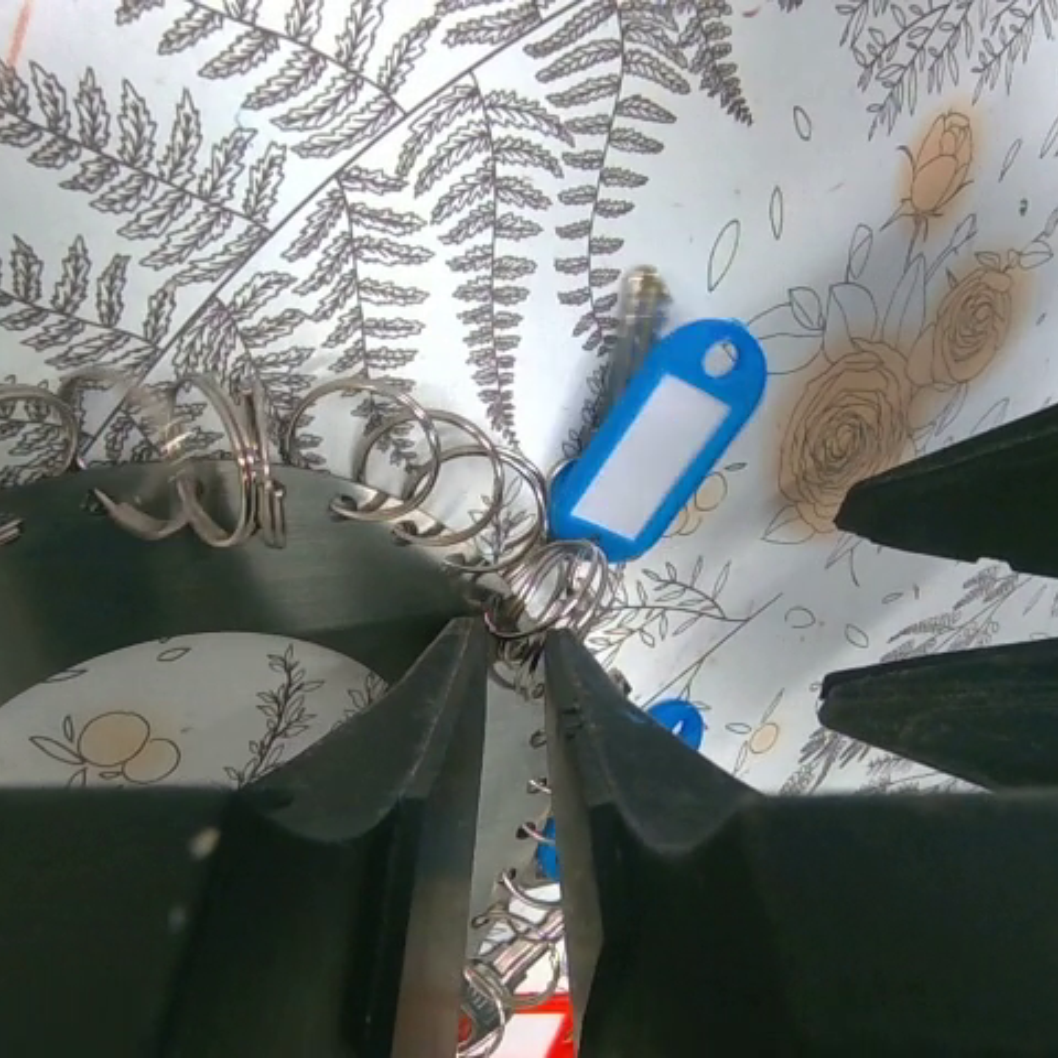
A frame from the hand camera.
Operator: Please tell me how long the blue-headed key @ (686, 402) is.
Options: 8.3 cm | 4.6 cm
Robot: 4.6 cm
